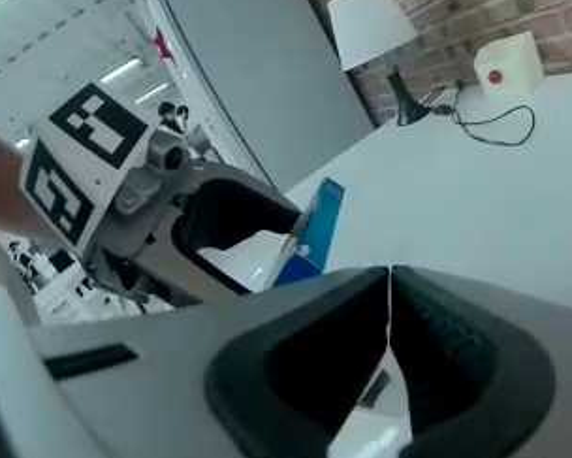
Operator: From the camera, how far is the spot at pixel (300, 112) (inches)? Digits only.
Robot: 41.2
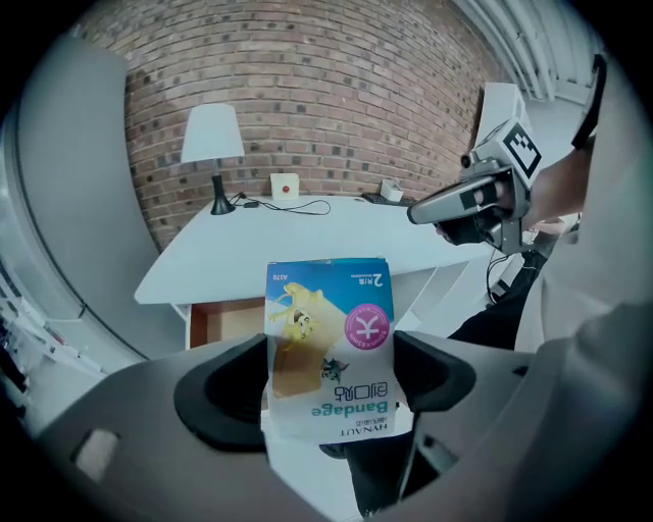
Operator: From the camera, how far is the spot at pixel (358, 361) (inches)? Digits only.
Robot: 3.2
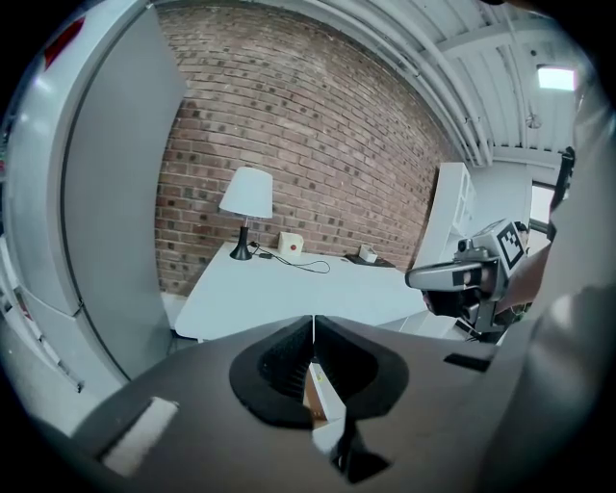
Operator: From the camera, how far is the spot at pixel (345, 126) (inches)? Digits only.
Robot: 29.8
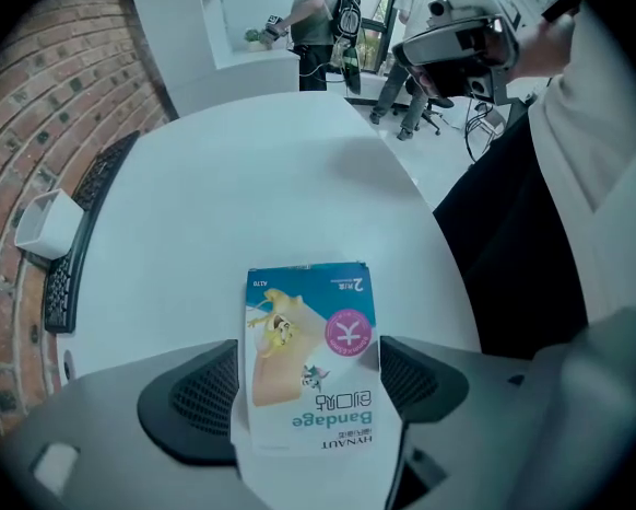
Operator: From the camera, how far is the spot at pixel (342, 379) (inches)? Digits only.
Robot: 3.6
